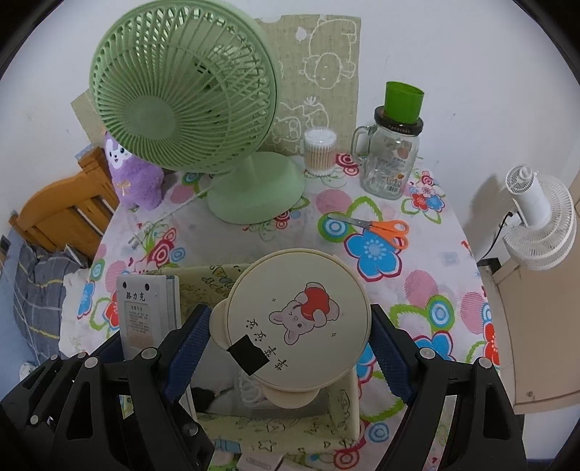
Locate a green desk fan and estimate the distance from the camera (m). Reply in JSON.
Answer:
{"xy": [203, 120], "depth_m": 0.157}

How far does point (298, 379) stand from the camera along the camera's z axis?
0.093 meters

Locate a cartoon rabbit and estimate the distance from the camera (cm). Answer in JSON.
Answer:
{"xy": [297, 319], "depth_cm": 10.5}

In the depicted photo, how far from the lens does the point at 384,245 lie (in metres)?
0.299

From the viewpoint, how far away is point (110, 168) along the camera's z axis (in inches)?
12.66

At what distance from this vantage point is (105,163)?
0.369 meters

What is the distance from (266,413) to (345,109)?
48.2 cm

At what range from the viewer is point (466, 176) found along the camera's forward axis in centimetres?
45.4

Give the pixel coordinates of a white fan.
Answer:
(540, 225)

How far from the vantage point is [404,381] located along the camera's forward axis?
2.46 inches

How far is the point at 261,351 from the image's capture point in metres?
0.100

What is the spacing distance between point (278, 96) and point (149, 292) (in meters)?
0.182

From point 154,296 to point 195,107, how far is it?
146 mm

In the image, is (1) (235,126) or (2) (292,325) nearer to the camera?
(2) (292,325)

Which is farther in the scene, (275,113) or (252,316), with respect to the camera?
(275,113)

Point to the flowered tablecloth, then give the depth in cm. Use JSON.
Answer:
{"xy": [399, 290], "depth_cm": 26.1}

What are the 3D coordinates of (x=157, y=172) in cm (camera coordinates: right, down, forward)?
(-24.9, -14.6, 35.6)

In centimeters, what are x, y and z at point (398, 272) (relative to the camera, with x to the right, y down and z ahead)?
(14.9, 3.3, 27.5)

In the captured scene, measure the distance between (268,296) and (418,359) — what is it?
7.6cm

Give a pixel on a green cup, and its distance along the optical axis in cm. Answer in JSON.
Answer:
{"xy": [404, 104], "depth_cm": 21.0}

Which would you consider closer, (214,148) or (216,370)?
(214,148)

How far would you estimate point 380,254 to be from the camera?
0.961 ft

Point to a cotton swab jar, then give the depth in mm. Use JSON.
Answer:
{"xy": [319, 152], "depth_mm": 345}
